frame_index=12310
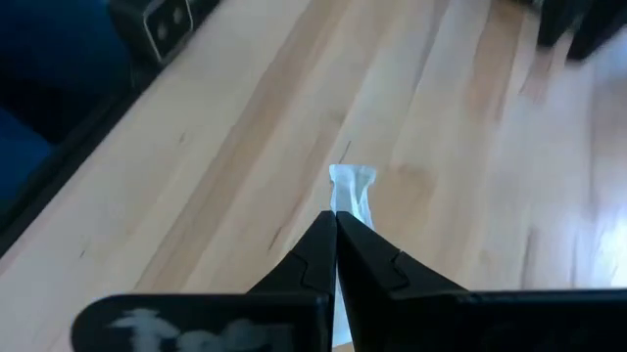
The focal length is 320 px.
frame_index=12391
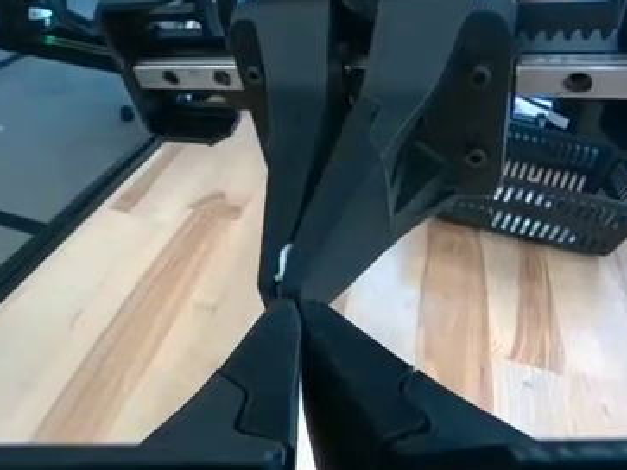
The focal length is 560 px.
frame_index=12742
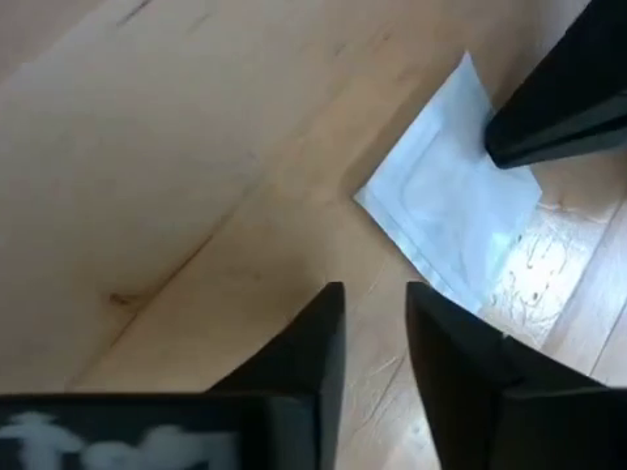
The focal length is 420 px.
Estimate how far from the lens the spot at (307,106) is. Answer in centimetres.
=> 10
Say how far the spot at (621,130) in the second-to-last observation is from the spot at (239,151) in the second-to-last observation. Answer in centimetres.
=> 36
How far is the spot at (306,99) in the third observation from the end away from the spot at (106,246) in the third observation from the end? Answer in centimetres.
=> 17
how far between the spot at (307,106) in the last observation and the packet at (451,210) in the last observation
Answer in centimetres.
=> 6
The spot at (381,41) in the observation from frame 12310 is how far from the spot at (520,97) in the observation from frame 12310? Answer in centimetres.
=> 15
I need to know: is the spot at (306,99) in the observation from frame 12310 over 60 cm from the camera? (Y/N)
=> N.
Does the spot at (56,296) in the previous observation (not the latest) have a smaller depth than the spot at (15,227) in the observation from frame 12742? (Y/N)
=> N.
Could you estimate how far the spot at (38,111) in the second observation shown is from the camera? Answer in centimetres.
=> 223
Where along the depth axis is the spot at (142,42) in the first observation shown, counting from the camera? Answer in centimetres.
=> 20
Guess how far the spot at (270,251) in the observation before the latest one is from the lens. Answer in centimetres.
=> 12
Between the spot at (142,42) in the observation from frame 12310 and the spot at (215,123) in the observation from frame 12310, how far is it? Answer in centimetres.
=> 7
